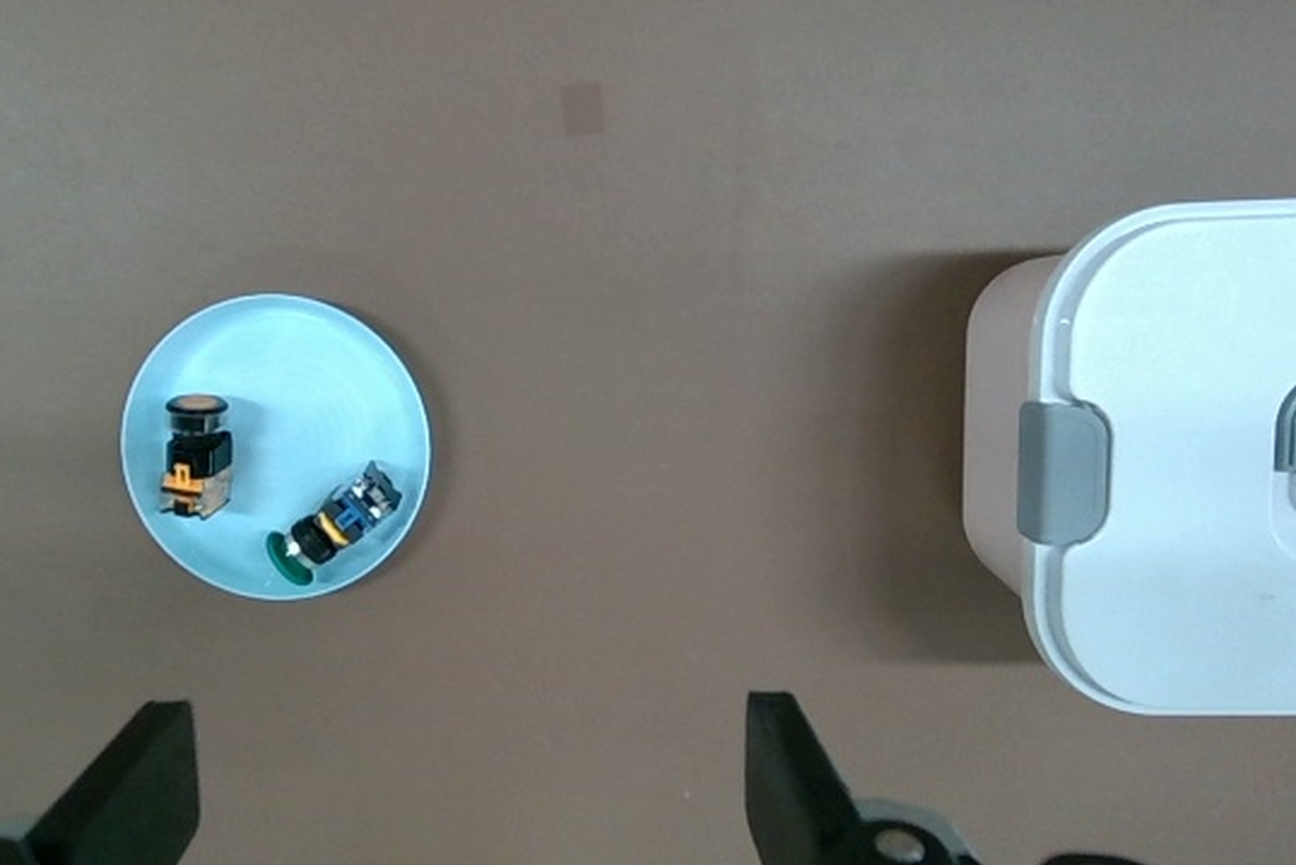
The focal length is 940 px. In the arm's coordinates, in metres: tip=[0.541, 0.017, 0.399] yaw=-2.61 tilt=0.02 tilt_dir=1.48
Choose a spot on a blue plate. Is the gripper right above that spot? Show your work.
Blue plate: at (316, 389)
Spot straight below the gripper: (527, 396)
Error right in the image ≈ -0.127 m
Error up in the image ≈ 0.006 m
Image right, in the arm's axes = (cos(yaw), sin(yaw)) = (cos(-2.61), sin(-2.61)) = (-0.862, -0.507)
Image up, in the arm's axes = (-sin(yaw), cos(yaw)) = (0.507, -0.862)
Move = error right × image right + error up × image up = -0.127 × (-0.862, -0.507) + 0.006 × (0.507, -0.862) = (0.113, 0.059) m
New position = tip + move = (0.541, 0.017) + (0.113, 0.059) = (0.654, 0.076) m
Length of the move = √(0.113² + 0.059²) = 0.127 m
Lined up (within 0.02 m)? 0.127 ≥ 0.02, so no
